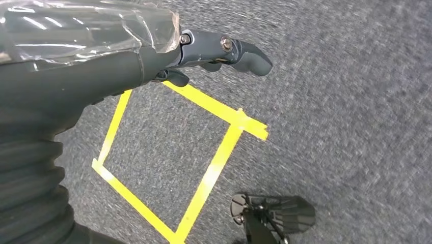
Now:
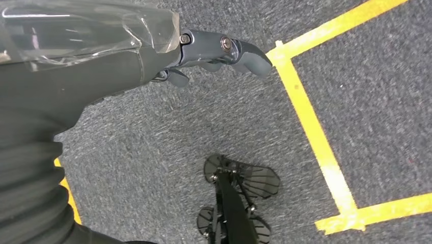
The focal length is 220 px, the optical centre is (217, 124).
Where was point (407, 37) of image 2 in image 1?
out of view
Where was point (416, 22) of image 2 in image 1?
out of view
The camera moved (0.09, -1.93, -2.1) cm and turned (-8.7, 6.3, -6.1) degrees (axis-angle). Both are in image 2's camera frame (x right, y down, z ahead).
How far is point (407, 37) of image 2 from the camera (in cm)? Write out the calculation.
In image 1: out of view, so can't triangulate
Estimated depth ≈ 29.3 cm
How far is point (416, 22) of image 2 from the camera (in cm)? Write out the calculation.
In image 1: out of view, so can't triangulate
Estimated depth ≈ 28.8 cm
